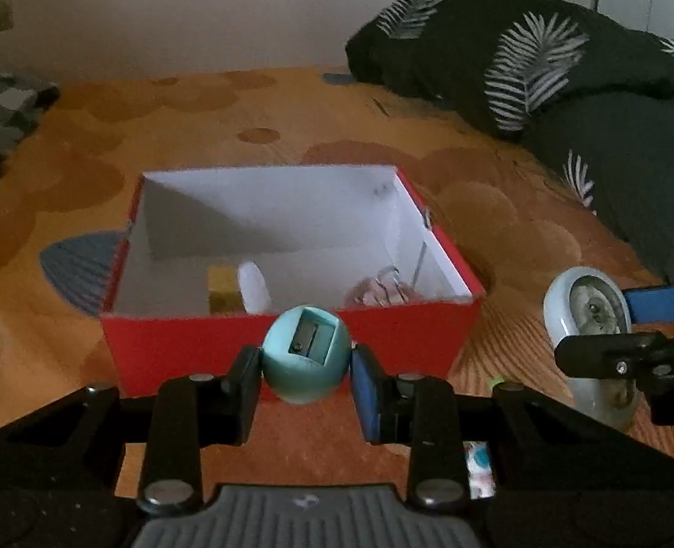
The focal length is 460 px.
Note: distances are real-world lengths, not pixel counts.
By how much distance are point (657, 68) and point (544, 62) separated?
21.3 centimetres

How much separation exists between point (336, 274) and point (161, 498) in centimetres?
44.8

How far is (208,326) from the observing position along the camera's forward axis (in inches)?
11.64

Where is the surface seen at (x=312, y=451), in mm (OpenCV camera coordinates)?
(-17, 134, 331)

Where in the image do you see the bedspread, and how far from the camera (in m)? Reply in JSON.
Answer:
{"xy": [0, 327], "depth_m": 0.386}

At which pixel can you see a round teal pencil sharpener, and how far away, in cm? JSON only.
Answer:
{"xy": [305, 353], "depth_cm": 14.6}

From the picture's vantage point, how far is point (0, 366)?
0.349 meters

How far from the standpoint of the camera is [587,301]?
0.204 m

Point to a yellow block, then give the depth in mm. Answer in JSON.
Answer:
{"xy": [223, 286], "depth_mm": 371}

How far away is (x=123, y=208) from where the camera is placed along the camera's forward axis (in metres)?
0.573

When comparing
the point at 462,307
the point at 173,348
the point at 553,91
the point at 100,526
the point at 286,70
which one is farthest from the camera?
the point at 286,70

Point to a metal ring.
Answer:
(386, 276)

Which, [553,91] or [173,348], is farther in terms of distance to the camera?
[553,91]

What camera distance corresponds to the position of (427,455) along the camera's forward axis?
0.243 ft

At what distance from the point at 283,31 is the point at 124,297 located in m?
1.065

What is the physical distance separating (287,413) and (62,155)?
0.647m

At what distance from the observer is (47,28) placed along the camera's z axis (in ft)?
3.081

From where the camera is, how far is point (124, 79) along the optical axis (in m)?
1.093

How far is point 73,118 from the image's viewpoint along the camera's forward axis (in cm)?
85.7

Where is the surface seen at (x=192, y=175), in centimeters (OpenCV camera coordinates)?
(-14.6, -10.0, 44.7)
